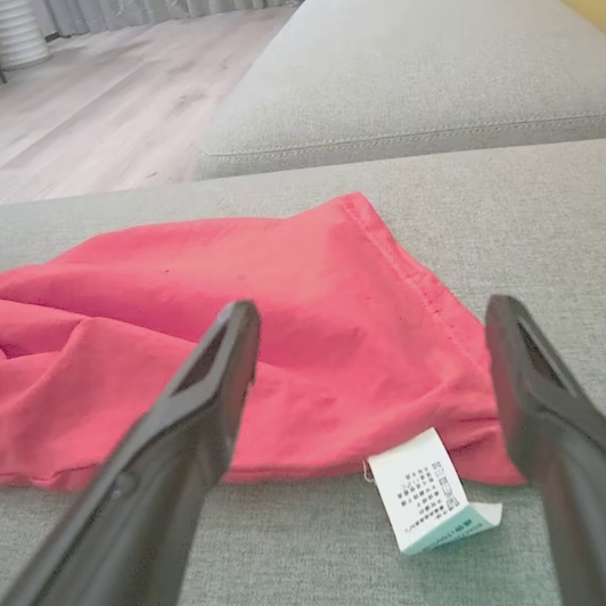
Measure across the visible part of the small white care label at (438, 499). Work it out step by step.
Physical span: about 3.5 cm
Endpoints: (415, 436), (454, 540)
Span in the image = sqrt((454 - 415)^2 + (540 - 436)^2) = 111 px
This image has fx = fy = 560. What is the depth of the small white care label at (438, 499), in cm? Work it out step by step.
Depth = focal length * physical span / span in the image = 560 * 3.5 / 111 = 17.7 cm
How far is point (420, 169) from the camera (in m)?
0.416
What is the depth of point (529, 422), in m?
0.082
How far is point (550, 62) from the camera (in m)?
0.635
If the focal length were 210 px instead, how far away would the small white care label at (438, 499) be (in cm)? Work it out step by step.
Depth = focal length * physical span / span in the image = 210 * 3.5 / 111 = 6.6 cm
